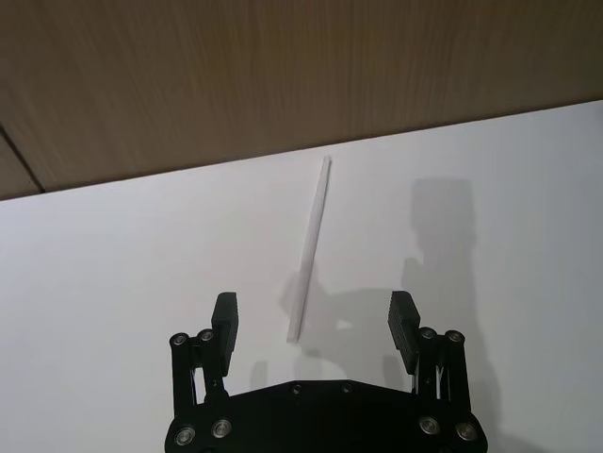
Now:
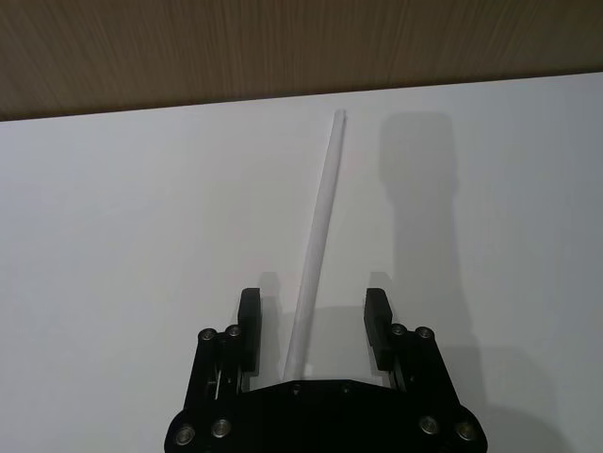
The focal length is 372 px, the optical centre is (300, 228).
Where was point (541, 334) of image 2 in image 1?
[470, 281]
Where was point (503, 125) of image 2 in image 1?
[453, 159]
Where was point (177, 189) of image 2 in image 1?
[229, 215]
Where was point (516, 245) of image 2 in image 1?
[457, 232]
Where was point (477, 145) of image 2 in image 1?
[432, 173]
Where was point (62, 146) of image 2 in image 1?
[154, 196]
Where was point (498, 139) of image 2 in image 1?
[449, 167]
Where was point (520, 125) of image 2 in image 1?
[465, 157]
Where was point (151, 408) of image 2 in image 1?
hidden
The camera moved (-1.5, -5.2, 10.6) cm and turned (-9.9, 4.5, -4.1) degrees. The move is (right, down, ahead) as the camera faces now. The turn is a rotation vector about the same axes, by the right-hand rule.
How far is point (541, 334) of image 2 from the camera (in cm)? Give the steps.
In image 1: (470, 281)
Lens distortion: small
Corrected for the turn = (470, 281) rotated by (9.9, -4.5, 4.1) degrees = (432, 226)
Disparity in x = 432 - 541 = -109 px
Pixels from centre = 432 - 300 = 132 px
Depth = (focal length · move right - pixels from centre · move ahead) / disparity = (372 · (-1.5) - 132 · 10.6) / (-109) = (-558 - 1399.2) / (-109) = -1957.2 / (-109) = 18.0 cm
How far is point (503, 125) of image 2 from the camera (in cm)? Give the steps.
In image 1: (453, 159)
Lens distortion: small
Corrected for the turn = (453, 159) rotated by (9.9, -4.5, 4.1) degrees = (433, 103)
Disparity in x = 433 - 503 = -70 px
Pixels from centre = 433 - 300 = 133 px
Depth = (focal length · move right - pixels from centre · move ahead) / disparity = (372 · (-1.5) - 133 · 10.6) / (-70) = (-558 - 1409.8) / (-70) = -1967.8 / (-70) = 28.1 cm
